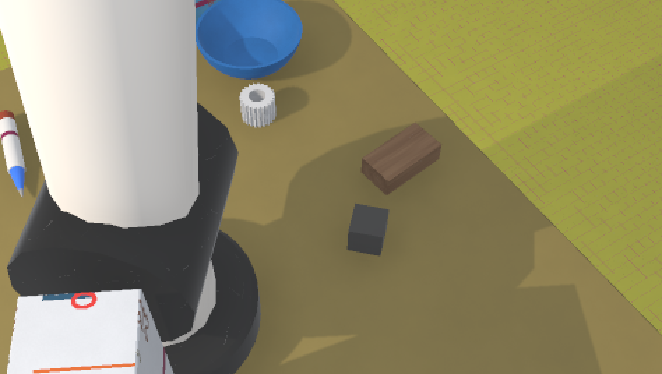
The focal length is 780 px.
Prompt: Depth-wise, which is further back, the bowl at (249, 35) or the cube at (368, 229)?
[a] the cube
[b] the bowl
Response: b

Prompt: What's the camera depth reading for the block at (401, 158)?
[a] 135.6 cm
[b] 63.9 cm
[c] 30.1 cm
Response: b

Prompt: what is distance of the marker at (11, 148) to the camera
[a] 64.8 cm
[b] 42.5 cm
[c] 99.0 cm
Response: a

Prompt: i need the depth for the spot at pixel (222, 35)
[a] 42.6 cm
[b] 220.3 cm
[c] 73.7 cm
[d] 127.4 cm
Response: c

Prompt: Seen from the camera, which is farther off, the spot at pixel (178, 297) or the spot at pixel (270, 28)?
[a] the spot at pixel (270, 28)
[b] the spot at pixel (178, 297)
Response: a

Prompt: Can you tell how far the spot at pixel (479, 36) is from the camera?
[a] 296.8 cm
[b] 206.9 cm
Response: b

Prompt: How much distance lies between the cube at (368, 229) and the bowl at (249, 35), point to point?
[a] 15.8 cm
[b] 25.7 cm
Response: b

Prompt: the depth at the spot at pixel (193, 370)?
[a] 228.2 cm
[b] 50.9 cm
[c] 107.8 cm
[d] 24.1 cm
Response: b

